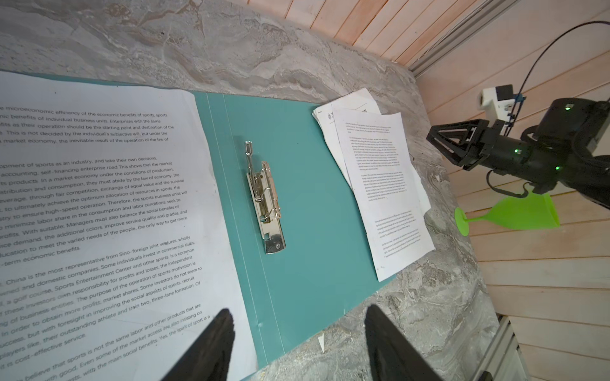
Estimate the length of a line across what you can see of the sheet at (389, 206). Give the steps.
Physical size ≈ 29.8 cm
Opposite edges: (366, 113), (405, 266)
Size in the image = √((405 - 366)² + (266 - 113)²) = 158 px
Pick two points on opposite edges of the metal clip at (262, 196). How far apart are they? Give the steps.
Physical size ≈ 3.1 cm
Opposite edges: (252, 199), (277, 193)
Size in the image = √((277 - 252)² + (199 - 193)²) = 26 px
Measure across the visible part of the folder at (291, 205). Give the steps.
Physical size ≈ 31.2 cm
Opposite edges: (260, 97), (327, 326)
Size in the image = √((327 - 260)² + (326 - 97)²) = 239 px
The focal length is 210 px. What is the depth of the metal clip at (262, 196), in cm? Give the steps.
Distance from the camera = focal length · physical size / size in the image = 210 · 3.1 / 26 = 25.0 cm
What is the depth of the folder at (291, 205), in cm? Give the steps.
Distance from the camera = focal length · physical size / size in the image = 210 · 31.2 / 239 = 27.4 cm
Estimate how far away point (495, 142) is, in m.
0.38
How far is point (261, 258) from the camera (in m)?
0.26
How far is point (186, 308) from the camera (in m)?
0.21
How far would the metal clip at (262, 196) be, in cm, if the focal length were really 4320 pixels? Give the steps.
Distance from the camera = focal length · physical size / size in the image = 4320 · 3.1 / 26 = 515.1 cm
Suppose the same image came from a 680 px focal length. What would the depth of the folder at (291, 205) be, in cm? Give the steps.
Distance from the camera = focal length · physical size / size in the image = 680 · 31.2 / 239 = 88.8 cm
